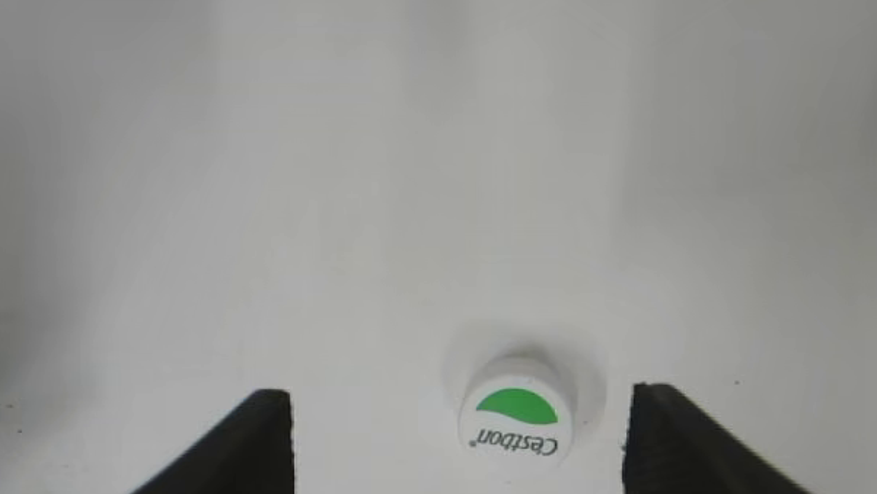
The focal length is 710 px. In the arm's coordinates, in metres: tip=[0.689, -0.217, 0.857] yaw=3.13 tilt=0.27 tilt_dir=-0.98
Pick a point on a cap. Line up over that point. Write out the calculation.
Cap: pixel (516, 420)
Spot straight below the gripper: (495, 333)
Gap right in the image ≈ 0.006 m
Gap up in the image ≈ -0.021 m
Image right, in the arm's axes = (cos(yaw), sin(yaw)) = (cos(3.13), sin(3.13)) = (-1.000, 0.012)
Image up, in the arm's axes = (-sin(yaw), cos(yaw)) = (-0.012, -1.000)
Move = gap right × image right + gap up × image up = 0.006 × (-1.000, 0.012) + (-0.021) × (-0.012, -1.000) = (-0.006, 0.021) m
Goal = tip + move = (0.689, -0.217) + (-0.006, 0.021) = (0.683, -0.196) m
Length of the move = √((-0.006)² + 0.021²) = 0.022 m
Lined up already (within 0.02 m)? 0.022 ≥ 0.02, so no
